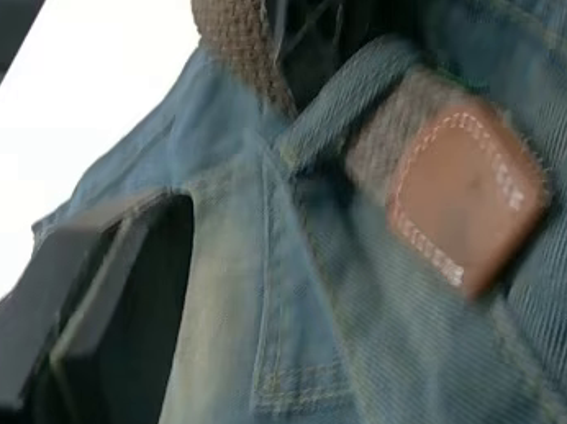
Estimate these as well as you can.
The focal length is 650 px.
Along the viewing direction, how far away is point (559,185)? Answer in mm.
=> 115 mm.
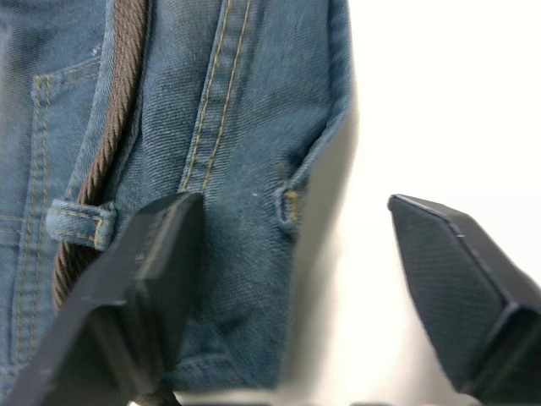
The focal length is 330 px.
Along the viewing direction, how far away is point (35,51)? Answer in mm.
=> 152 mm.
